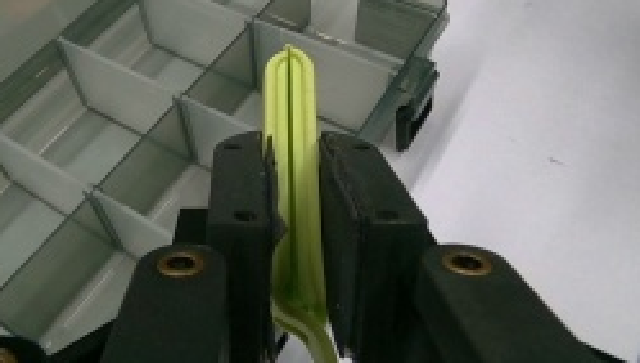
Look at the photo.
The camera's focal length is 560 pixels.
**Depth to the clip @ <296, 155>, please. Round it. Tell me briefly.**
10 cm from the camera.

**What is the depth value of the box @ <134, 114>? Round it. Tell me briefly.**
The depth is 23 cm.

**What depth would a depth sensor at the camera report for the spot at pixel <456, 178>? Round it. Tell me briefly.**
24 cm.

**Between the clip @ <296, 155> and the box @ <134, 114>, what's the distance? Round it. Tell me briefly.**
I'd say 15 cm.

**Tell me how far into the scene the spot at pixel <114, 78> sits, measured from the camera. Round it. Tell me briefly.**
It's 21 cm away.

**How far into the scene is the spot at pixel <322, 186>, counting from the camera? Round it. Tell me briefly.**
Approximately 10 cm.

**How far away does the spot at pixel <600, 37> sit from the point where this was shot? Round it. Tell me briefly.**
29 cm from the camera.

